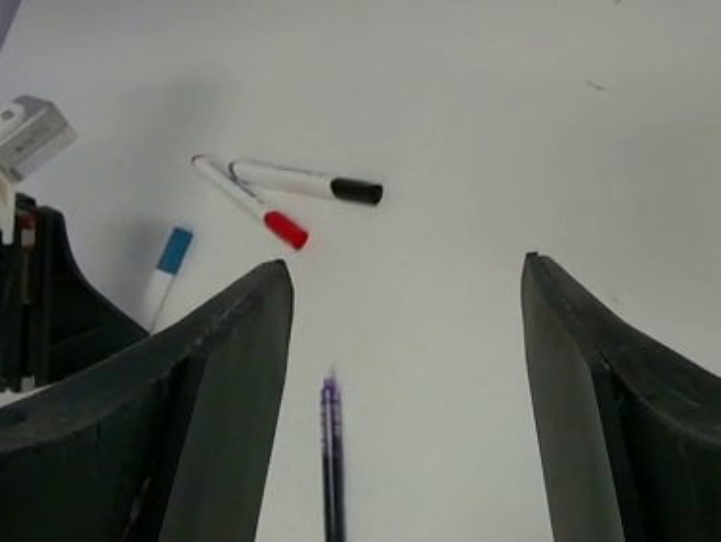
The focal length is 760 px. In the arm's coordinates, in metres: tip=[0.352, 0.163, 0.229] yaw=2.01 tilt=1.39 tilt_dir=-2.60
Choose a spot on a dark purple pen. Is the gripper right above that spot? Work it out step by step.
Dark purple pen: at (333, 418)
Where the gripper would land: (686, 424)
Error right in the image ≈ -0.176 m
Error up in the image ≈ 0.021 m
Image right, in the arm's axes = (cos(yaw), sin(yaw)) = (cos(2.01), sin(2.01)) = (-0.425, 0.905)
Image up, in the arm's axes = (-sin(yaw), cos(yaw)) = (-0.905, -0.425)
Move = error right × image right + error up × image up = -0.176 × (-0.425, 0.905) + 0.021 × (-0.905, -0.425) = (0.056, -0.168) m
Target = tip + move = (0.352, 0.163) + (0.056, -0.168) = (0.408, -0.005) m
Distance to move = √(0.056² + (-0.168)²) = 0.177 m
Lined up (within 0.02 m)? 0.177 ≥ 0.02, so no
